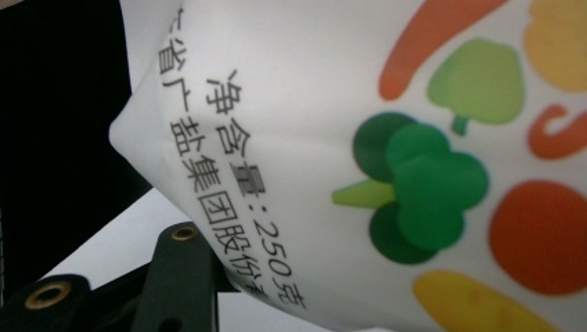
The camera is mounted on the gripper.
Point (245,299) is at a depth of 20.4 cm.
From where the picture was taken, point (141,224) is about 32.3 cm away.
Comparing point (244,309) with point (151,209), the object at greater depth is point (151,209).
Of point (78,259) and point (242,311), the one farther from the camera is point (78,259).
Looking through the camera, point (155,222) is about 31.7 cm away.
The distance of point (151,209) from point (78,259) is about 9.1 cm.
